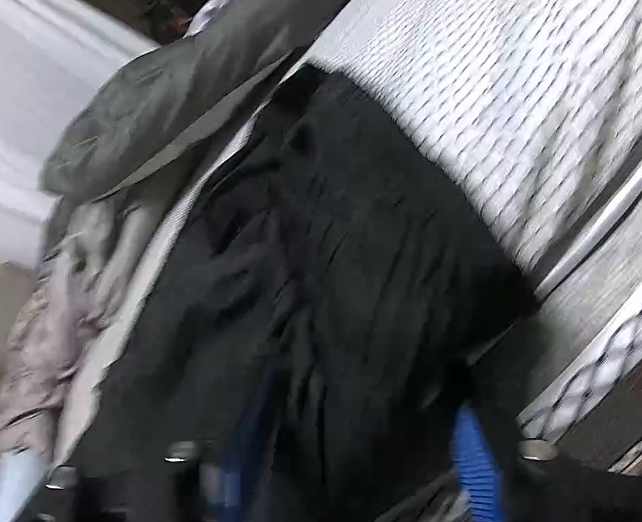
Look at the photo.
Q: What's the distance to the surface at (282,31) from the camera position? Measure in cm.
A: Around 56.9 centimeters.
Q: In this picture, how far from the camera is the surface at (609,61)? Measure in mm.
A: Depth: 125 millimeters.
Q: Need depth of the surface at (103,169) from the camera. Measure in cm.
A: Roughly 76.4 centimeters.
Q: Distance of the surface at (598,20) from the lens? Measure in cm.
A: It's about 13.2 centimeters away.
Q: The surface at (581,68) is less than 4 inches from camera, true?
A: No
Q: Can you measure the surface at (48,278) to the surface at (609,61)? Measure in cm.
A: Roughly 155.0 centimeters in a straight line.
